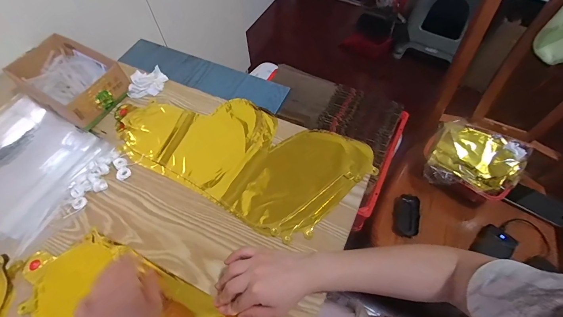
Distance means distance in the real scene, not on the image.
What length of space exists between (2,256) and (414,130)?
1.833 metres

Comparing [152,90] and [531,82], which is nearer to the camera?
[152,90]

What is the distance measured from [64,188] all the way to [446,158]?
90.5 centimetres

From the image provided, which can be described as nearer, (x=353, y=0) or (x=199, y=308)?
(x=199, y=308)

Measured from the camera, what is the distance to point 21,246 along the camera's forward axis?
0.462 metres

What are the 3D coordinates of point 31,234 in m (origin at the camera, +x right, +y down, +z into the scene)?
(-0.392, 0.119, 0.472)

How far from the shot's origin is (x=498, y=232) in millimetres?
817

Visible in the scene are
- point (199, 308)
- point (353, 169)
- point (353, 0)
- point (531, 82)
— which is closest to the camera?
point (199, 308)

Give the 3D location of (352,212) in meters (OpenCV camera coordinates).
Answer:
(0.111, 0.084, 0.471)

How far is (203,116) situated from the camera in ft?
1.897

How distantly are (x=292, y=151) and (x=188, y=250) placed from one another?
235 millimetres

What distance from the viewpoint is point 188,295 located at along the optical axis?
0.421 m

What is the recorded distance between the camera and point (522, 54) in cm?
73.2

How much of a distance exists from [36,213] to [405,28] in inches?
73.71

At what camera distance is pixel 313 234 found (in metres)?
0.461

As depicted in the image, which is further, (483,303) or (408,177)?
(408,177)

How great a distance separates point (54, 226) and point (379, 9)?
2.021 metres

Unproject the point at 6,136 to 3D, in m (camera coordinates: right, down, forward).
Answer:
(-0.515, -0.042, 0.564)

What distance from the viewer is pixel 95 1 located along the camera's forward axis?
76.5cm

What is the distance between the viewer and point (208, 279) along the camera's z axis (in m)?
0.431

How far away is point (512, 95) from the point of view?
940 mm

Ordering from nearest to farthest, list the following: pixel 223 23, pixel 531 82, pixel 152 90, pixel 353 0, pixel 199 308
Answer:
1. pixel 199 308
2. pixel 152 90
3. pixel 531 82
4. pixel 223 23
5. pixel 353 0

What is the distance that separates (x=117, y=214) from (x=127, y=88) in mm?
259
